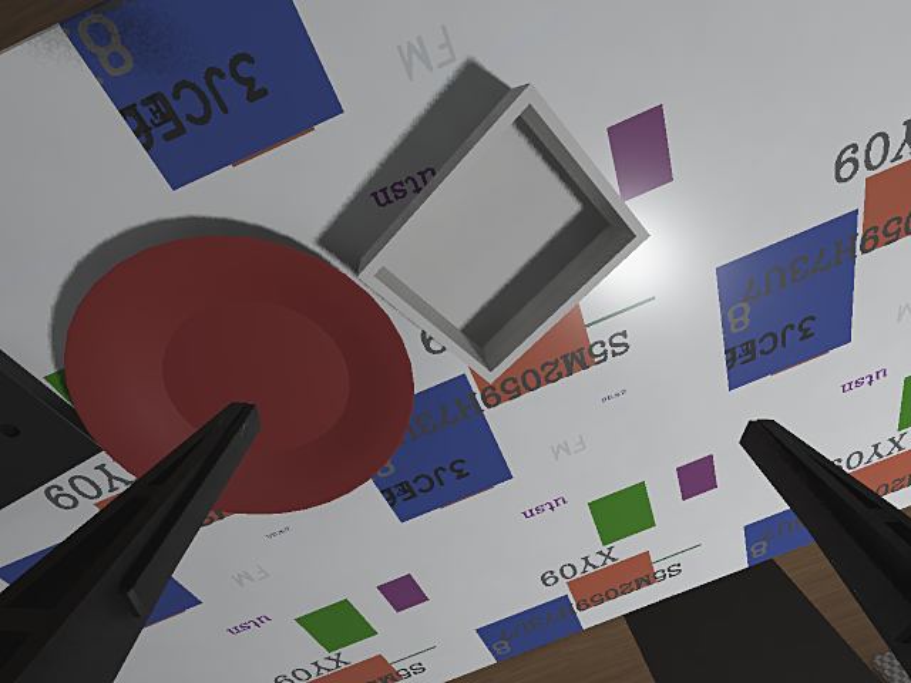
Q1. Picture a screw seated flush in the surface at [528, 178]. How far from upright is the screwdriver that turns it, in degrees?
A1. 0 deg.

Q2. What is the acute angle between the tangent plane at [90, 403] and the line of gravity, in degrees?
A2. 65 deg.

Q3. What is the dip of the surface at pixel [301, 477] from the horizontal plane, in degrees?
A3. 26 deg.

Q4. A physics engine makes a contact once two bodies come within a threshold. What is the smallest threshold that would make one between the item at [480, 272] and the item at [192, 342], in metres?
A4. 0.009 m.

